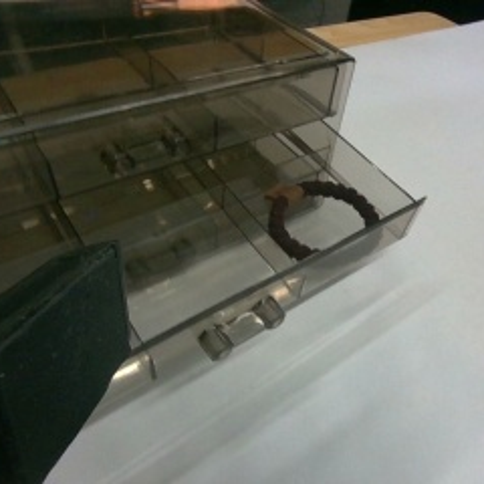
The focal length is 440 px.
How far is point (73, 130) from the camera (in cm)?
15.8
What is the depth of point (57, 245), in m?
0.182
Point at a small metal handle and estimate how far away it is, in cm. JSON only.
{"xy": [263, 317], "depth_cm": 17.7}
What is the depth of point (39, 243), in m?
0.178
